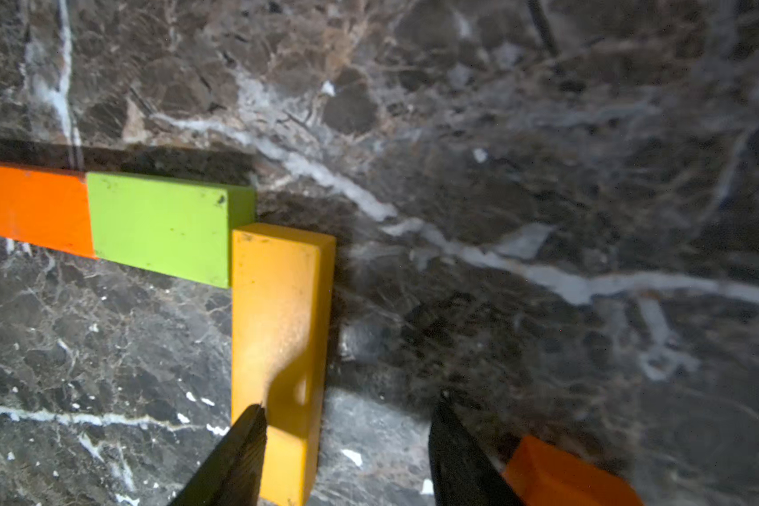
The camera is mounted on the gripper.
- Is the closest approach of the TCP's axis to the bright yellow bar @ (x=282, y=258) within 30mm?
- no
- Lateral offset direction of the green block @ (x=163, y=222) relative to the TCP: left or right?
- left
- vertical offset, wrist-cam image, gripper line to the orange block @ (x=26, y=204)
- up: 49mm
